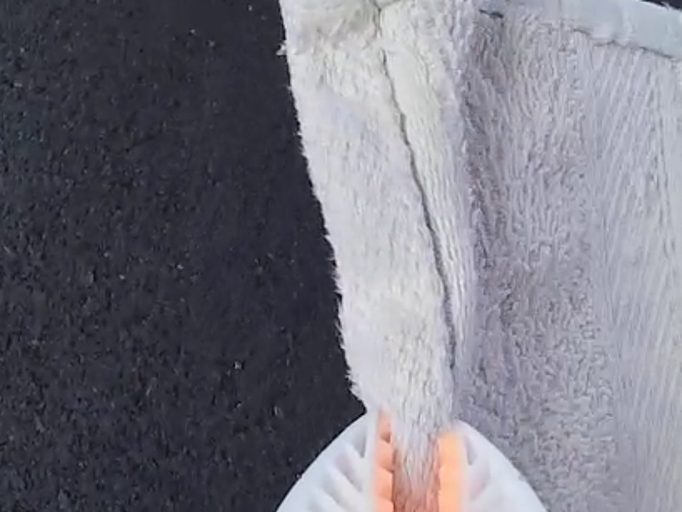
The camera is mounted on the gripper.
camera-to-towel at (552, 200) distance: 5 in
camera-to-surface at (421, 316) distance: 5 in
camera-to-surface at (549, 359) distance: 5 in
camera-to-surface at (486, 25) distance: 5 in
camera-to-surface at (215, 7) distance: 6 in
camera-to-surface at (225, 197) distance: 6 in
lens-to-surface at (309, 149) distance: 6 in
